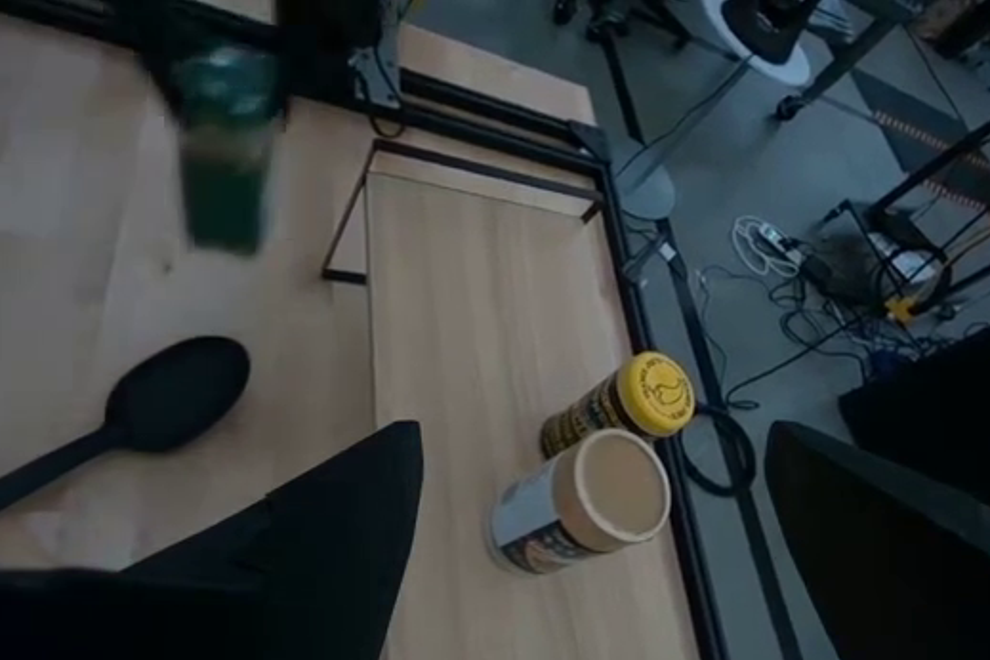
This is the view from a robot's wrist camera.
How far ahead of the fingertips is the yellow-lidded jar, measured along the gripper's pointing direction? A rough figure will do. about 22 cm
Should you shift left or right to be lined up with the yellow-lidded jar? right
